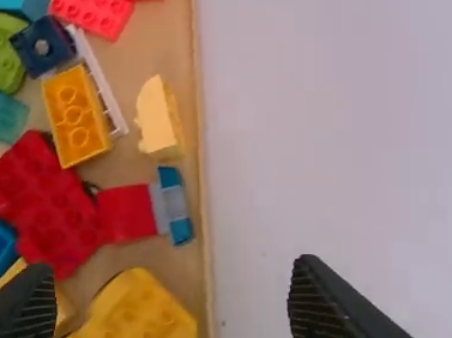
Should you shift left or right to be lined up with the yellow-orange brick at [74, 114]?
left

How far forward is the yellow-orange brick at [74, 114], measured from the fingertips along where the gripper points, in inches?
8.2 inches

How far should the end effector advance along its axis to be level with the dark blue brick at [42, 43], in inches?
9.3 inches

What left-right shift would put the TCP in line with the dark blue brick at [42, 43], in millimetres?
left by 88 millimetres

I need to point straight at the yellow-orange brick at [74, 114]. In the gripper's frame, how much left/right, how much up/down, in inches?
left by 2.5 inches and down by 2.5 inches

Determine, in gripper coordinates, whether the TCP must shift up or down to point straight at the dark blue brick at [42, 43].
down

